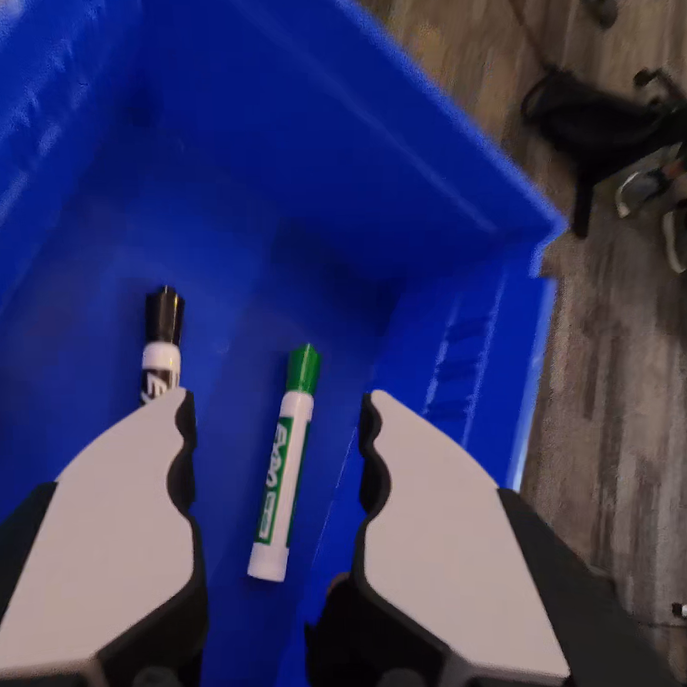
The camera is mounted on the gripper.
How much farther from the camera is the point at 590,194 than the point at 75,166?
The point at 590,194 is farther by 1932 mm.
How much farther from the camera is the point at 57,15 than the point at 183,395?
The point at 57,15 is farther by 31 mm.
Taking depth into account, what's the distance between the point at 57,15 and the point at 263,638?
Straight line: 251 mm.
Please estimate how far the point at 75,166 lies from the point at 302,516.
Around 196 mm, point to point.
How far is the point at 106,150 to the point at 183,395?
Best guess: 174 mm.
